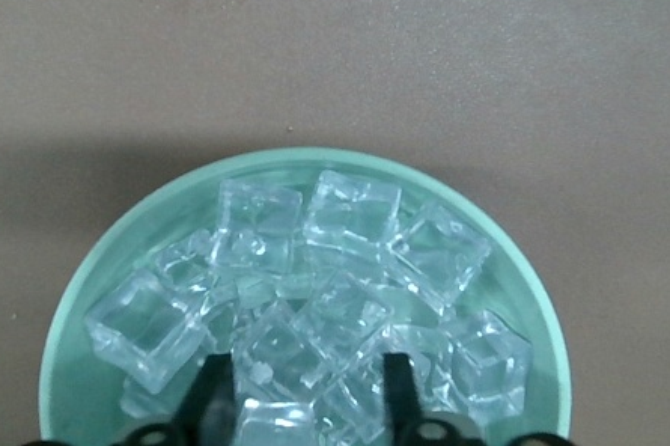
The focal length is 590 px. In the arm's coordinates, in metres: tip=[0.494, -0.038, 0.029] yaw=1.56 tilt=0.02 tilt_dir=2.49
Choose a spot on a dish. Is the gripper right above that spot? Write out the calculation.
Dish: at (85, 306)
Where the gripper would land: (308, 369)
Offset right in the picture ≈ -0.057 m
Offset up in the picture ≈ 0.025 m
Picture right, in the arm's axes = (cos(yaw), sin(yaw)) = (cos(1.56), sin(1.56)) = (0.011, 1.000)
Picture up, in the arm's axes = (-sin(yaw), cos(yaw)) = (-1.000, 0.011)
Move = offset right × picture right + offset up × picture up = -0.057 × (0.011, 1.000) + 0.025 × (-1.000, 0.011) = (-0.026, -0.057) m
Goal = tip + move = (0.494, -0.038) + (-0.026, -0.057) = (0.468, -0.095) m
Distance to move = √((-0.026)² + (-0.057)²) = 0.063 m
Lined up (within 0.02 m)? 0.063 ≥ 0.02, so no
